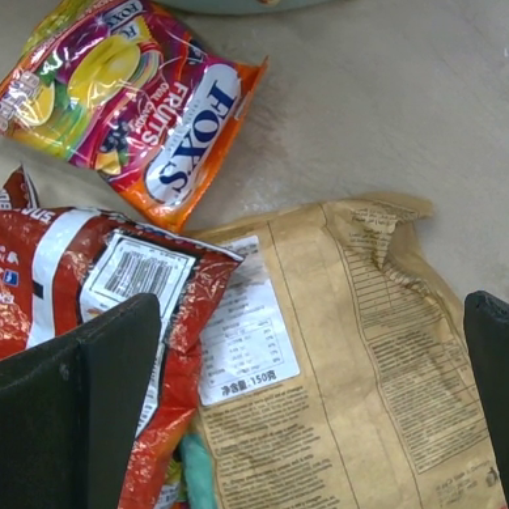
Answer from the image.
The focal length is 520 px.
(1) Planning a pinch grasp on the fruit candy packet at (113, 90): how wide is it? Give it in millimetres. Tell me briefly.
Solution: 145 mm wide.
